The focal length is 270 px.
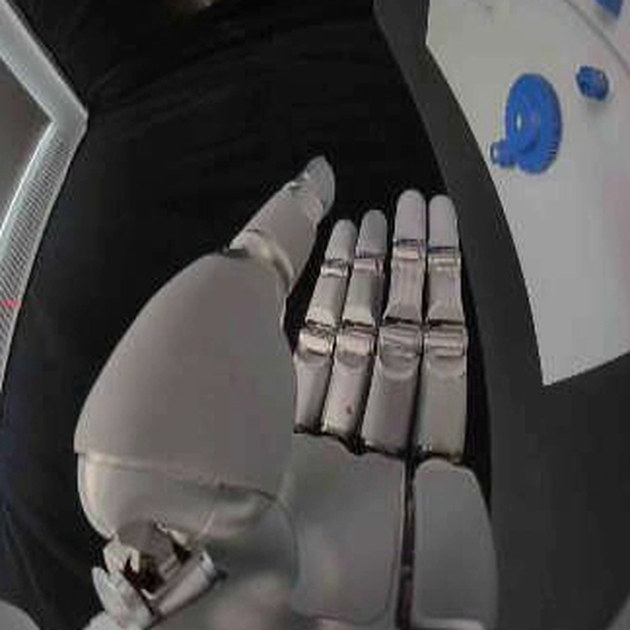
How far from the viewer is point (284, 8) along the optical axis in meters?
0.92

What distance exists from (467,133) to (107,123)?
185.7 centimetres

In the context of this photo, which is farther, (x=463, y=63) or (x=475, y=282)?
(x=475, y=282)

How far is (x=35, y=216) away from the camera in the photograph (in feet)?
2.96

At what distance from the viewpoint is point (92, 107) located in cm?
114.9

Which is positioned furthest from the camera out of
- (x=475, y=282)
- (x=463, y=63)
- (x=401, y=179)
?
(x=401, y=179)

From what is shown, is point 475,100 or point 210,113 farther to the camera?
point 210,113

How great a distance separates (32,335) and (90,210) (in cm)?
63.1

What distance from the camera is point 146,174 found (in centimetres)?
92.5

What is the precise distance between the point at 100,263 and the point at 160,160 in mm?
460

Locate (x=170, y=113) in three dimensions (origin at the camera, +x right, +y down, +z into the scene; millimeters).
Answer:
(-697, -803, 999)

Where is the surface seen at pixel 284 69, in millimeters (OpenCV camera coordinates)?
(-99, -870, 948)

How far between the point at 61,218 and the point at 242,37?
1.32 m

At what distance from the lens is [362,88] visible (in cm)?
86.7

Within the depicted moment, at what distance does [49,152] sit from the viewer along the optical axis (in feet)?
3.03

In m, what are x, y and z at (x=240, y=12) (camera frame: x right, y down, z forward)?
(-0.314, -1.203, 0.907)

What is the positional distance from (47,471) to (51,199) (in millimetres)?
1278

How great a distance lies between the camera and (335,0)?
0.89 m

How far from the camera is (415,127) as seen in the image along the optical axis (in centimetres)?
80.1

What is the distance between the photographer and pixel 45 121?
2.814 ft

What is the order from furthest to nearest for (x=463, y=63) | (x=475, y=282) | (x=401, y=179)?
(x=401, y=179) > (x=475, y=282) > (x=463, y=63)

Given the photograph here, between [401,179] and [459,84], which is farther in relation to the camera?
[401,179]

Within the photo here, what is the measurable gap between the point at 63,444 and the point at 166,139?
1188 mm
